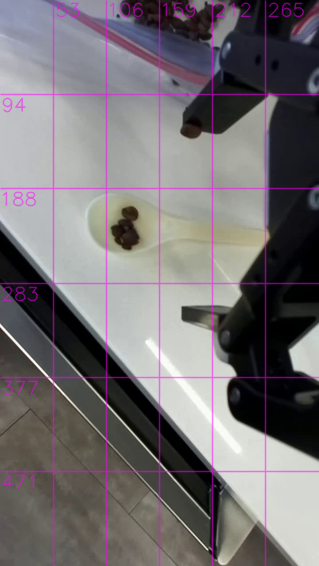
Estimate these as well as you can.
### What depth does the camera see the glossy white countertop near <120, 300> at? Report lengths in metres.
0.196

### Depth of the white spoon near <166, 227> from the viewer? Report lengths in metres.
0.207

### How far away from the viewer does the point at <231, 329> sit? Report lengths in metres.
0.111

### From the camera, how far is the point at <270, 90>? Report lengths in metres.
0.086

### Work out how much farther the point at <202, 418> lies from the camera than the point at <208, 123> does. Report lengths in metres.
0.059

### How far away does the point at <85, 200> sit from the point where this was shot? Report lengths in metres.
0.194

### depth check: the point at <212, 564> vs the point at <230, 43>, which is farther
point at <212, 564>

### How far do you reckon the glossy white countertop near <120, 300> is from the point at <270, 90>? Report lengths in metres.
0.137

